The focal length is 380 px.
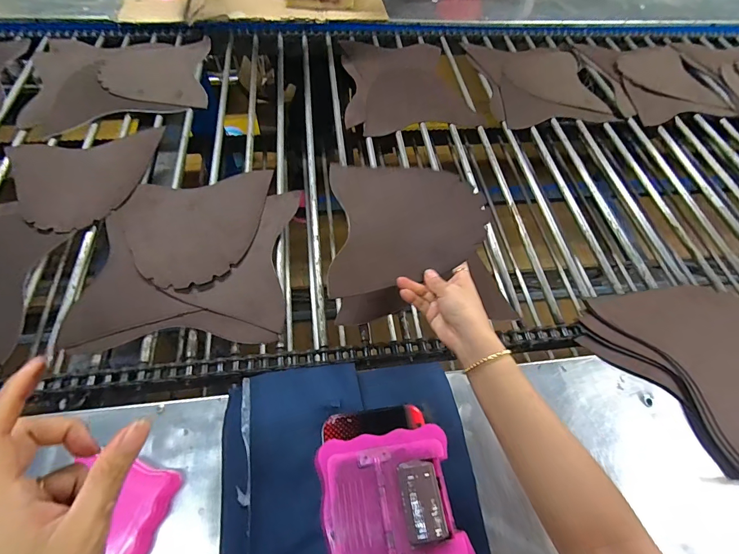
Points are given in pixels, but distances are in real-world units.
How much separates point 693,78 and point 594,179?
0.495m

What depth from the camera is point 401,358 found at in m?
0.515

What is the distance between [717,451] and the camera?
1.479 feet

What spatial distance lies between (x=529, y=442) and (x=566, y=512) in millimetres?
61

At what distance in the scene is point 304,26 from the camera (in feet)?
3.001

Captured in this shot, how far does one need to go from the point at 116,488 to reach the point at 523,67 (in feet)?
3.429

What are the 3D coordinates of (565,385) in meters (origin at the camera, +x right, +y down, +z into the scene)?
(0.251, 0.138, 0.485)

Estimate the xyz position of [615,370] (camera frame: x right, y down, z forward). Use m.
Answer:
(0.323, 0.122, 0.499)

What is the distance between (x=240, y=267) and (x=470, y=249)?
0.328 m

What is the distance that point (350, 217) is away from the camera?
1.790ft

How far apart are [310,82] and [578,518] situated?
86.1 centimetres

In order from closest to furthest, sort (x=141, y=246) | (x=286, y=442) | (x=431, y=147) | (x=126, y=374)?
(x=286, y=442) → (x=126, y=374) → (x=141, y=246) → (x=431, y=147)

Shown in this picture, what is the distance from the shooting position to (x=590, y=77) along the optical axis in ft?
2.946

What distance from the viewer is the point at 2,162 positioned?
2.112ft

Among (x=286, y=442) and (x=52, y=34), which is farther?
(x=52, y=34)

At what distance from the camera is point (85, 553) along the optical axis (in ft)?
0.634

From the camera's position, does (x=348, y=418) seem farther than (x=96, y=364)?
No

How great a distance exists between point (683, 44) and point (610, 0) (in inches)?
10.70

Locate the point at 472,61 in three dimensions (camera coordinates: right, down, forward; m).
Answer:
(0.242, -0.507, 0.894)

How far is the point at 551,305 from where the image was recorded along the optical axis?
0.570 meters

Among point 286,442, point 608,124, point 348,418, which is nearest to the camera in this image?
point 348,418

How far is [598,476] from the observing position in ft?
1.094

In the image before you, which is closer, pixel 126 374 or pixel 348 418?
pixel 348 418
